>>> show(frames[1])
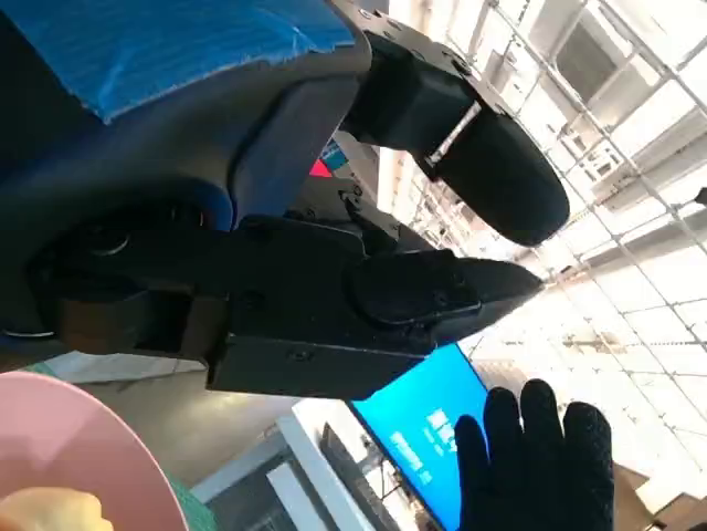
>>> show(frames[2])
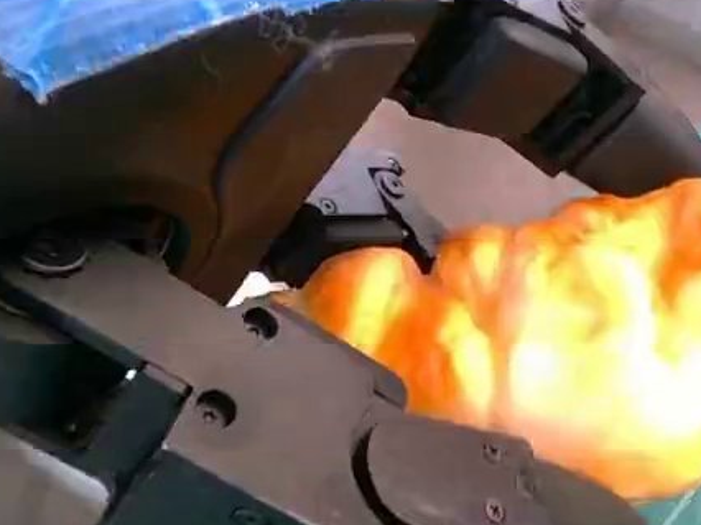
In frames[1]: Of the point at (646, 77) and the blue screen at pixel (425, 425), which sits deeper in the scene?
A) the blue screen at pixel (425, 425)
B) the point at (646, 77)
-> B
